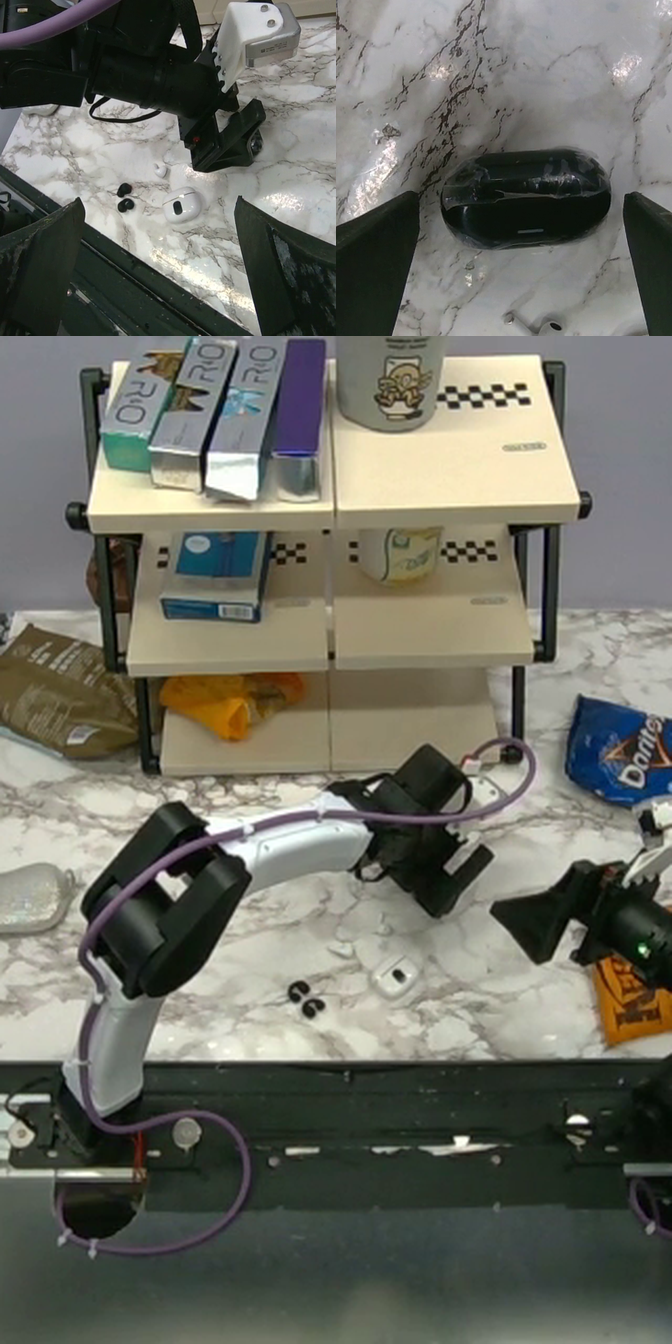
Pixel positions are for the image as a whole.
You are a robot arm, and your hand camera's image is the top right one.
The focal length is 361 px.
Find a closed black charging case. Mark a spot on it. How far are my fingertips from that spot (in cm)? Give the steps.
Where the fingertips would meet: at (521, 200), depth ≈ 14.9 cm
Closed black charging case: at (527, 198), depth ≈ 13.1 cm
Forward = object depth − fingertip depth = 13.1 − 14.9 = -1.8 cm
Right of the fingertips ≈ 0.3 cm
Down from the fingertips ≈ -0.3 cm
Distance = √(forward² + right² + down²) = √((-1.8)² + 0.3² + (-0.3)²) = 1.8 cm
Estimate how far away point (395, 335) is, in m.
0.173
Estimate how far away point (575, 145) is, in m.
0.153
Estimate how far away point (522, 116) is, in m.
0.147
